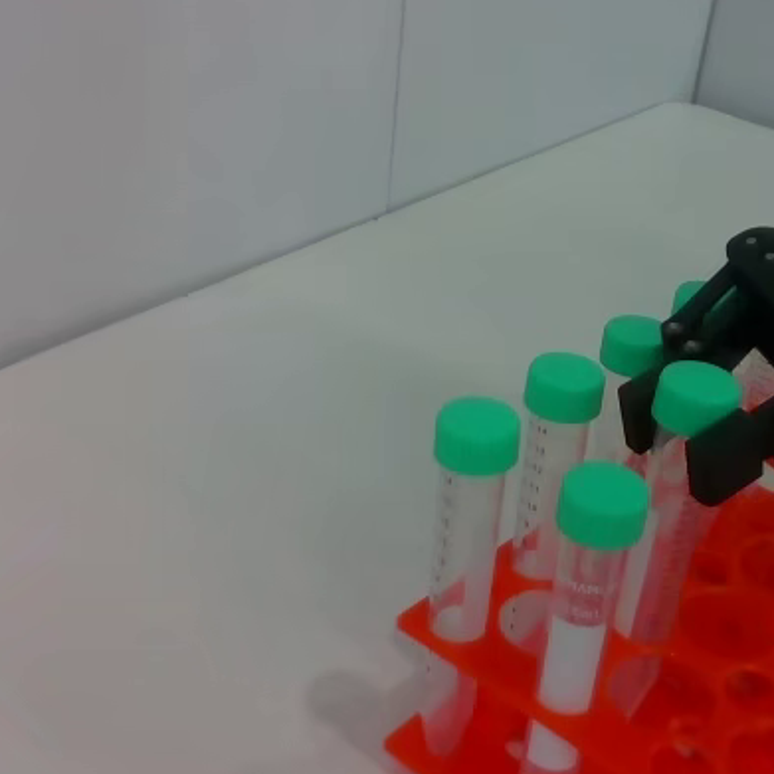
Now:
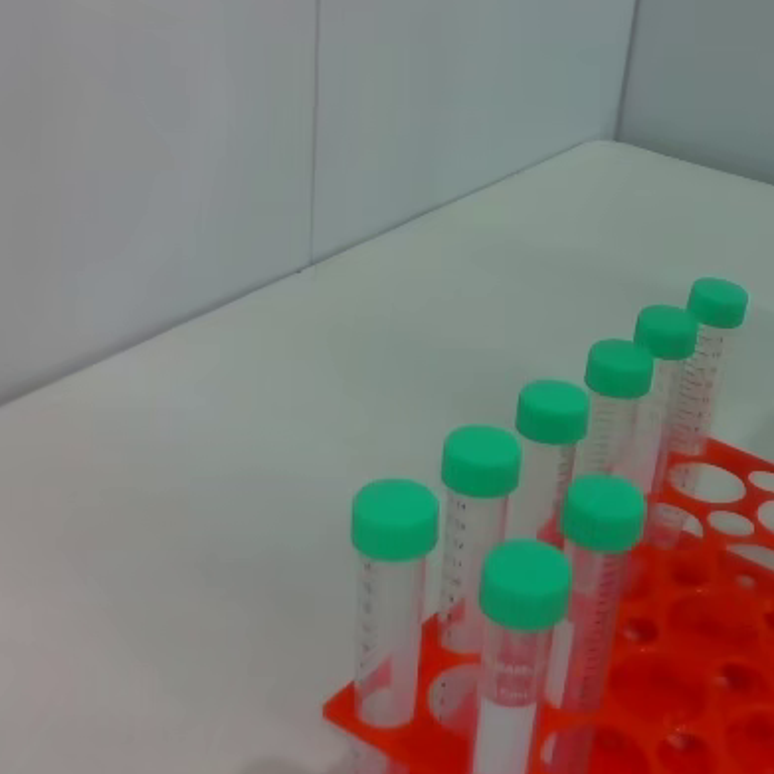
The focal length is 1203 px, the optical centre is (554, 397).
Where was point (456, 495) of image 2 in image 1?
[537, 420]
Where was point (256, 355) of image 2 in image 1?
[341, 291]
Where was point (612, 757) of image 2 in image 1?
[677, 691]
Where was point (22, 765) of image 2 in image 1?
[105, 661]
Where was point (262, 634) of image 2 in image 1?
[337, 555]
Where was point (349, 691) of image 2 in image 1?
[423, 605]
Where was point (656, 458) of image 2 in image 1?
hidden
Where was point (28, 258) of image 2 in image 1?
[127, 181]
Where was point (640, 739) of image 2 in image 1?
[706, 675]
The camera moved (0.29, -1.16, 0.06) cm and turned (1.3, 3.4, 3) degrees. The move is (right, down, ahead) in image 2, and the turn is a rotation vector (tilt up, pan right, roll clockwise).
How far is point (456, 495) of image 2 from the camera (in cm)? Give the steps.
In image 1: (537, 420)
Lens distortion: small
Corrected for the turn = (537, 420) rotated by (-1.3, -3.4, -3) degrees = (467, 450)
Shift in y = 450 - 495 = -45 px
Pixels from centre = 450 - 397 = 53 px
Depth = (focal length * move down - pixels from centre * move ahead) / shift = (1203 * (-1.16) - 53 * 0.06) / (-45) = (-1395.48 - 3.18) / (-45) = -1398.66 / (-45) = 31.1 cm
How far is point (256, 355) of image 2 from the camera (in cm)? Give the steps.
In image 1: (341, 291)
Lens distortion: small
Corrected for the turn = (341, 291) rotated by (-1.3, -3.4, -3) degrees = (262, 331)
Shift in y = 331 - 355 = -24 px
Pixels from centre = 331 - 397 = -66 px
Depth = (focal length * move down - pixels from centre * move ahead) / shift = (1203 * (-1.16) - (-66) * 0.06) / (-24) = (-1395.48 - (-3.96)) / (-24) = -1391.52 / (-24) = 58.0 cm
